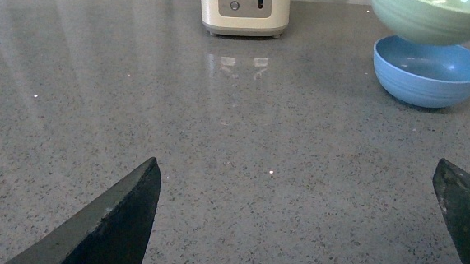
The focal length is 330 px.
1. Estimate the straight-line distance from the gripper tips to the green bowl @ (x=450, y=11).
28.0 centimetres
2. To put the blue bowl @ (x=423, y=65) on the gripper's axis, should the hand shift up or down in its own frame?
down
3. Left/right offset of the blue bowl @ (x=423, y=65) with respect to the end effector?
right: 21.8 centimetres
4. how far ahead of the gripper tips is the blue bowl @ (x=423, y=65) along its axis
34.7 centimetres
